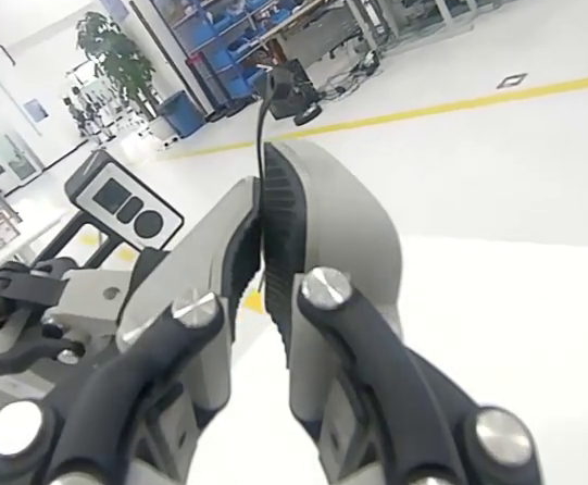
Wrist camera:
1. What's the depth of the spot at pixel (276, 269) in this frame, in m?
0.11 metres
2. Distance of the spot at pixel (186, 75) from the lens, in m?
4.68 metres
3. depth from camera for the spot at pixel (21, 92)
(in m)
5.94 metres
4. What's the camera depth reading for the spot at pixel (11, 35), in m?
5.84 metres
